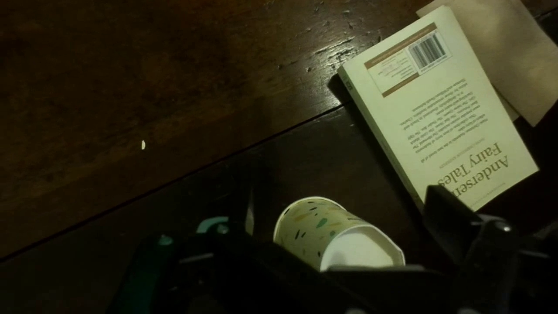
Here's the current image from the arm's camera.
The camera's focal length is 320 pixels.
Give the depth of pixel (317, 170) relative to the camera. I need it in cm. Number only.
32.2
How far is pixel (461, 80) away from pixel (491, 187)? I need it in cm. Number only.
11.3
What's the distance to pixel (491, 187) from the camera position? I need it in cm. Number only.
32.4
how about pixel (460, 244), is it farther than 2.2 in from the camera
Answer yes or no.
Yes.
